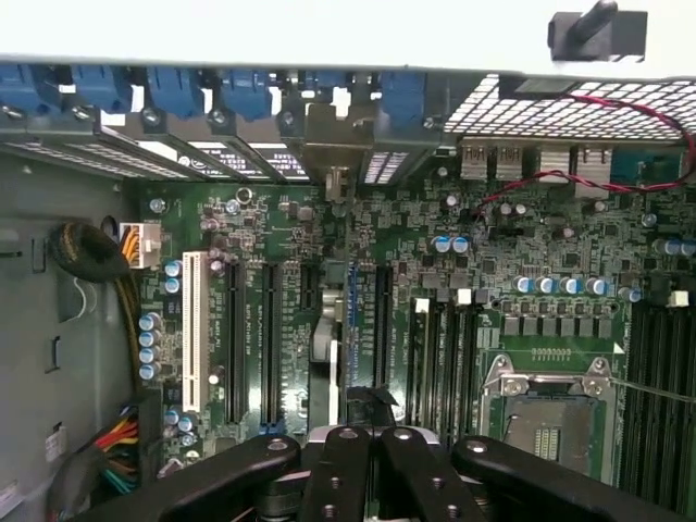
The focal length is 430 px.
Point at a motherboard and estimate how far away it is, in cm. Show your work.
Pixel: (494, 315)
Edge pixels: (143, 304), (687, 341)
Apparent size = √((687 − 143)² + (341 − 304)²) = 545 px
Actual size ≈ 30.4 cm
Distance = focal length × actual size / apparent size = 430 × 30.4 / 545 = 24.0 cm
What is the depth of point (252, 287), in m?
0.24
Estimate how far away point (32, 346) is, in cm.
16.9
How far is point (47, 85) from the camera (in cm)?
11.7
